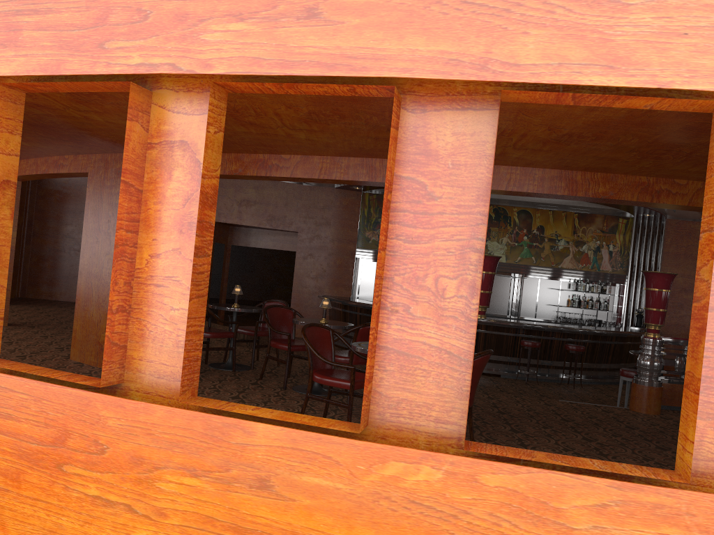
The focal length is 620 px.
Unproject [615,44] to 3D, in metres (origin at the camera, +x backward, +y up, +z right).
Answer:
(-2.32, 0.87, 0.97)

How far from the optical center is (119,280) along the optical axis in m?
2.94

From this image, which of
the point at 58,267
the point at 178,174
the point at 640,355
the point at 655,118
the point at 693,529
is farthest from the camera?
the point at 58,267

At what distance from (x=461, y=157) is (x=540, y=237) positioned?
40.3 ft

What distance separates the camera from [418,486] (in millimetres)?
2437

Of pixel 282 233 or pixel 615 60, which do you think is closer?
pixel 615 60

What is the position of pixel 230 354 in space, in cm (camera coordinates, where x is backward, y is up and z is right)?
(-726, -92, -149)

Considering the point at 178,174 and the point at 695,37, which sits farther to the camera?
the point at 178,174

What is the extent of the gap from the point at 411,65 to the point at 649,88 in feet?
3.18

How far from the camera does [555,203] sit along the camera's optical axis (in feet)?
46.7

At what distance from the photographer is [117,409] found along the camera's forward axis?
279 centimetres

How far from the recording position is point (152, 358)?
3.00 meters

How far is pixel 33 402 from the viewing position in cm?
295

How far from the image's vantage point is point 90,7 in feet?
9.52

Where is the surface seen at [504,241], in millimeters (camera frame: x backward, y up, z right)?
(-14380, 808, 3430)

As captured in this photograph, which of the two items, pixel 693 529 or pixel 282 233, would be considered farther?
pixel 282 233

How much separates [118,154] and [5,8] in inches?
136

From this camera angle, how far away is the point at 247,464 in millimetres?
2609

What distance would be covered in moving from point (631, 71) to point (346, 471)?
189cm

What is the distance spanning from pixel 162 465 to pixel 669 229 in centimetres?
1373

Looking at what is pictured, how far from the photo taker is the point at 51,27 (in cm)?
298

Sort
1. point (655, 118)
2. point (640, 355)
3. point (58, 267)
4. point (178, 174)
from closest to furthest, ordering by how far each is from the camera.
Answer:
point (178, 174), point (655, 118), point (640, 355), point (58, 267)

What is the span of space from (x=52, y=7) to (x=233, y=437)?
222 cm
